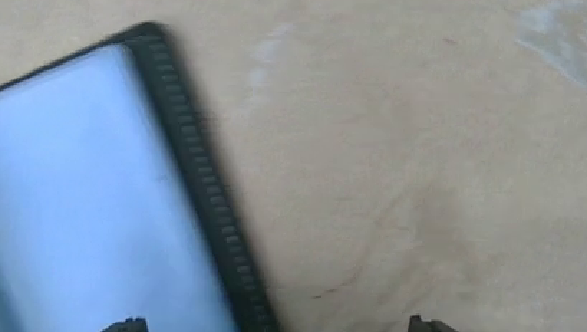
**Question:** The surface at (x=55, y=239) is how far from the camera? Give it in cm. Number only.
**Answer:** 17.8

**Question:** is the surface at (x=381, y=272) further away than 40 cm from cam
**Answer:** Nope.

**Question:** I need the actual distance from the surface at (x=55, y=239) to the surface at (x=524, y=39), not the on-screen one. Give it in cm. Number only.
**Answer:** 14.0

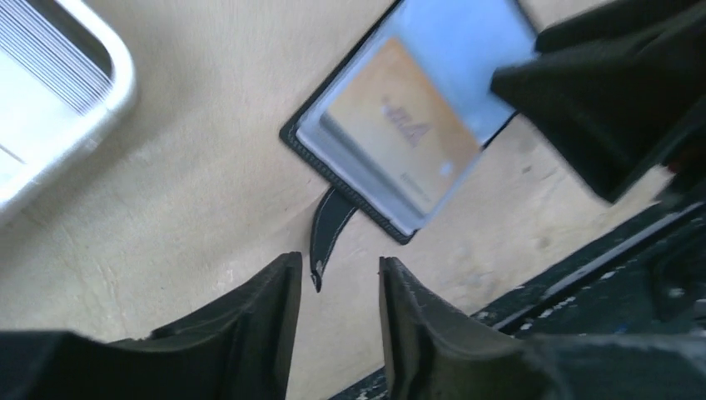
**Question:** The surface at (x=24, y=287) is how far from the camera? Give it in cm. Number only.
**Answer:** 16.5

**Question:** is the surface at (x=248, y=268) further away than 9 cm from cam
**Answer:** Yep.

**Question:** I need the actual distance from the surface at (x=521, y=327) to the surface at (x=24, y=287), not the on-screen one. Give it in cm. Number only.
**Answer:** 31.6

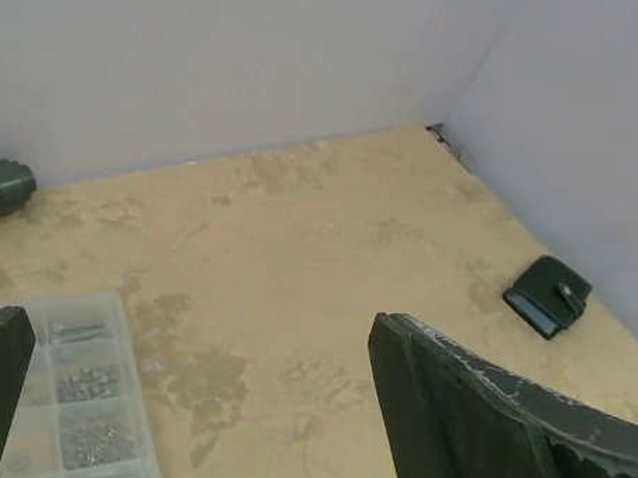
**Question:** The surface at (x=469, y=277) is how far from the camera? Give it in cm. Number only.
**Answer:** 77.0

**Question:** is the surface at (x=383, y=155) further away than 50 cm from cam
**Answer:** Yep.

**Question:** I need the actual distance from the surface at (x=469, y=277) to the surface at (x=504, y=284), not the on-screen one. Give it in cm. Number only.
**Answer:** 4.9

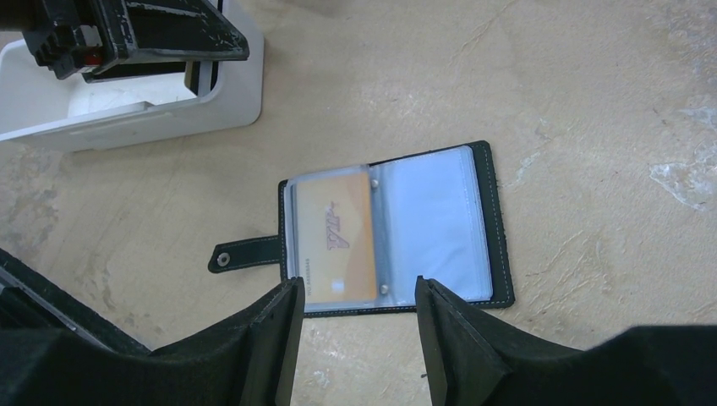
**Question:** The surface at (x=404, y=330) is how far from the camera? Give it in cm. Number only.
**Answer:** 24.1

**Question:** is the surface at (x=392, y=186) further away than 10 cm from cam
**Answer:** Yep.

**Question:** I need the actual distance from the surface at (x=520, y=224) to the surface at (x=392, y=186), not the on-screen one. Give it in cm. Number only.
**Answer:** 8.5

